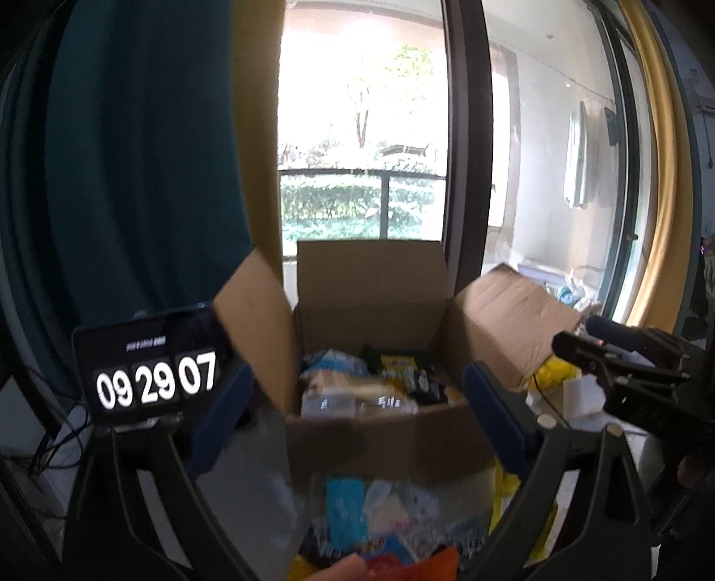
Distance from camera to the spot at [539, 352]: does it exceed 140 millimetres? yes
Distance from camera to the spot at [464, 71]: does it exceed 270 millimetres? yes
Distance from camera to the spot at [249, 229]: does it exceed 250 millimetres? yes
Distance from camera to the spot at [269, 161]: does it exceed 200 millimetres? yes
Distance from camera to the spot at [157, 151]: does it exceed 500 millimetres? no
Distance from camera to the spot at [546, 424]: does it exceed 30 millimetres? yes
